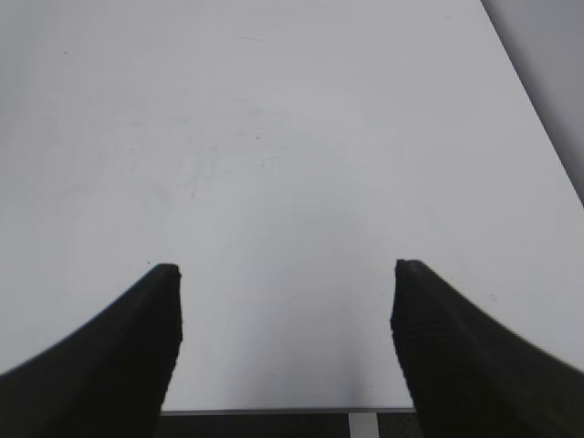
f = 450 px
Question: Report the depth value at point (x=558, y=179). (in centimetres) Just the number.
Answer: 46.1

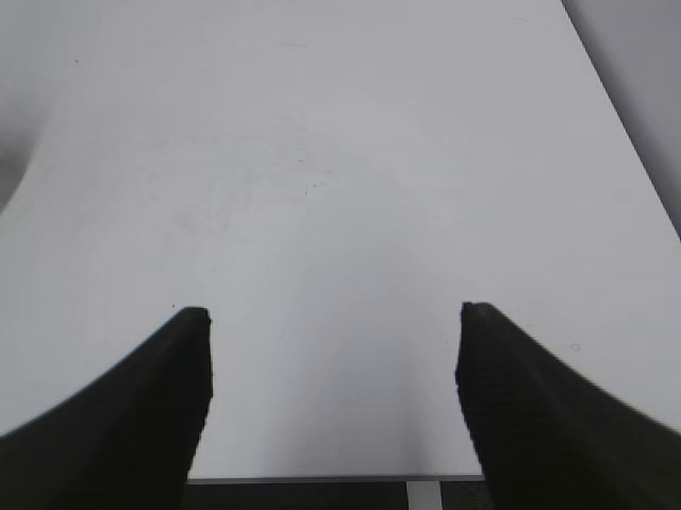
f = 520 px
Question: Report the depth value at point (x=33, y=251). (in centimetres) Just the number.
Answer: 41.2

